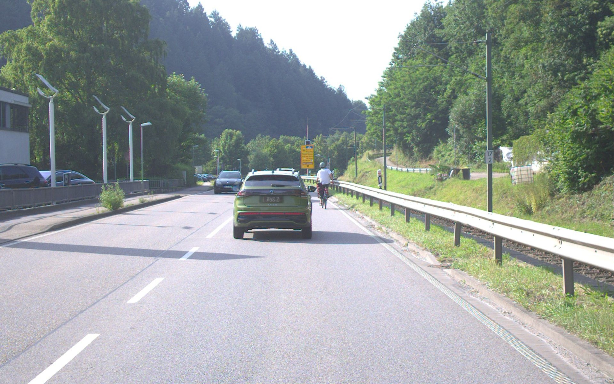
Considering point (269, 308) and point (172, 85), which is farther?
point (172, 85)

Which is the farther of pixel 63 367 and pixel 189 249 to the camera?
pixel 189 249

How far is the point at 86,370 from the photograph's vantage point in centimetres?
829

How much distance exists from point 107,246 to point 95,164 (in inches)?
2169

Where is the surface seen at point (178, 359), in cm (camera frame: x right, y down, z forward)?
(-102, 137, 882)

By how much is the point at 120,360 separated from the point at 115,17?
2702 inches

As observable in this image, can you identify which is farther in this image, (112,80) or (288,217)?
(112,80)

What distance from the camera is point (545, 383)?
7846 mm

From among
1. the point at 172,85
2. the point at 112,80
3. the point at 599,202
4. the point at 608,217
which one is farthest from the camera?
the point at 172,85

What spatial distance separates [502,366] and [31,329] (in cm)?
460

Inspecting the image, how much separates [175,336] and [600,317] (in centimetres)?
381

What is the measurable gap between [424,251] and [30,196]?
16.0 m

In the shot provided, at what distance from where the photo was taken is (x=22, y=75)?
238 ft

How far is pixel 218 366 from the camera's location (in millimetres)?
8456

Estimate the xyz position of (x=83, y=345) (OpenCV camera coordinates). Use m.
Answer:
(-1.89, 1.34, 9.37)

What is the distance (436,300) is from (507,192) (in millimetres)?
47663

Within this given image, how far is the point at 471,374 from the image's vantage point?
8.24 metres

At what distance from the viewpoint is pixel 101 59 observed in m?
73.0

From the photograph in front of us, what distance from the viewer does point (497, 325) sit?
35.1ft

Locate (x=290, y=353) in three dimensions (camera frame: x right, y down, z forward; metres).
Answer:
(-0.12, 1.35, 9.04)

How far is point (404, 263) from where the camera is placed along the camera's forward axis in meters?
17.7

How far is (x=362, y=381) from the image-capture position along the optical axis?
7.85 meters

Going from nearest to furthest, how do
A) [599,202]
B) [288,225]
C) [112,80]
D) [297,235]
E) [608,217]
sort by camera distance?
[288,225], [297,235], [608,217], [599,202], [112,80]
